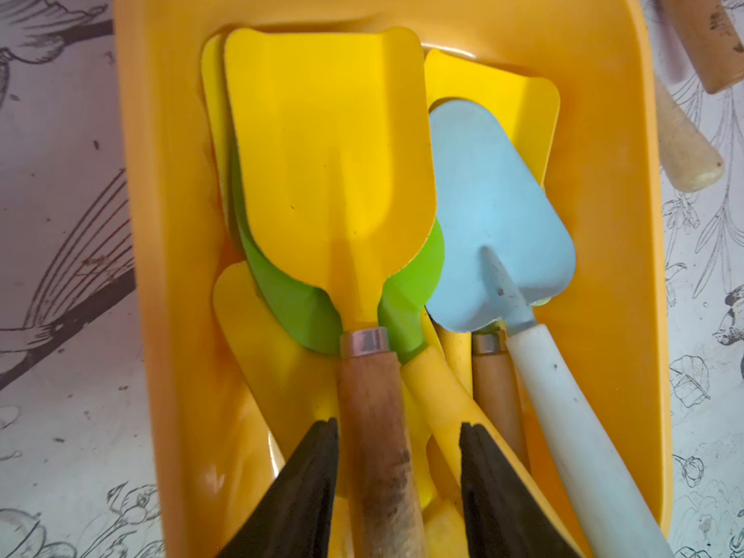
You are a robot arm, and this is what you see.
If I pad the canvas so the light blue shovel at 499,216 ends up centred, which side needs the extra padding, left or right? -> Right.
If the camera image is displayed rotated a half-turn, which side, left or right, would the light blue shovel at 499,216 be on relative to the yellow-bladed shovel at 331,163? -> Left.
